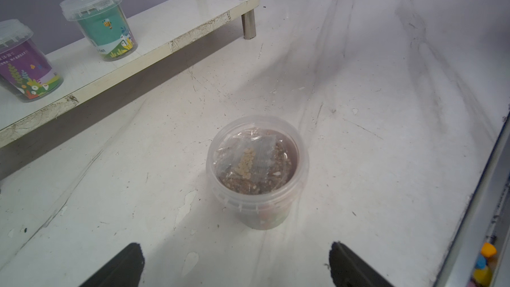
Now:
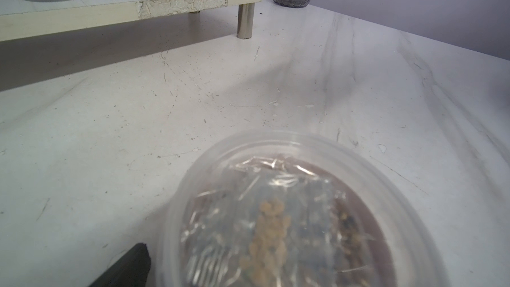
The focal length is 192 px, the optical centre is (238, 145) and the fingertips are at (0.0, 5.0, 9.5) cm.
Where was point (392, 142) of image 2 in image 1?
[365, 105]
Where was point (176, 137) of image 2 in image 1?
[208, 128]
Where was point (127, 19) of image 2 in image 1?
[164, 55]
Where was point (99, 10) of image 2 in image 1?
[148, 56]
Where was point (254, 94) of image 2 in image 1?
[258, 87]
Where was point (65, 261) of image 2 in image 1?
[164, 198]
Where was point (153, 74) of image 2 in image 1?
[186, 87]
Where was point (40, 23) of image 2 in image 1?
[120, 74]
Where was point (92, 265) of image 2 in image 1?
[177, 199]
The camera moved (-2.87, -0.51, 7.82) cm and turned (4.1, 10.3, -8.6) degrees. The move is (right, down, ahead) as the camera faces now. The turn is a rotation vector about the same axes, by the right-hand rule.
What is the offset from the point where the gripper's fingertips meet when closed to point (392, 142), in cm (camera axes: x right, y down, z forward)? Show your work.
In image 1: (365, 105)
Lens distortion: small
Corrected for the turn = (365, 105) rotated by (-4.1, -10.3, 8.6) degrees = (322, 137)
Parallax in x = 322 - 392 = -70 px
Pixels from centre = 322 - 238 = 84 px
Depth = (focal length * move right - pixels from centre * move ahead) / parallax = (192 * (-2.87) - 84 * 7.82) / (-70) = (-551.04 - 656.88) / (-70) = -1207.92 / (-70) = 17.3 cm
Right of the camera = (x - centre x) * depth / focal length = (392 - 238) * 17.3 / 192 = 13.9 cm
Down from the camera = (y - centre y) * depth / focal length = (142 - 145) * 17.3 / 192 = -0.3 cm
From the fingertips = (right, down, depth) - fingertips = (13.9, -0.3, 17.3) - (0.0, 5.0, 9.5) = (13.9, -5.3, 7.8) cm
Between the fingers? no
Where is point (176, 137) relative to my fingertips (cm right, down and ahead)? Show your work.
In image 1: (208, 128)
Lens distortion: small
Corrected for the turn = (208, 128) rotated by (-4.1, -10.3, 8.6) degrees = (174, 134)
Parallax in y = 134 - 137 = -3 px, too small to triangulate
Estimated depth ≈ 15.9 cm
Right of the camera = (x - centre x) * depth / focal length = (176 - 238) * 15.9 / 192 = -5.1 cm
Down from the camera = (y - centre y) * depth / focal length = (137 - 145) * 15.9 / 192 = -0.7 cm
From the fingertips = (right, down, depth) - fingertips = (-5.1, -0.7, 15.9) - (0.0, 5.0, 9.5) = (-5.1, -5.7, 6.4) cm
Between the fingers? no
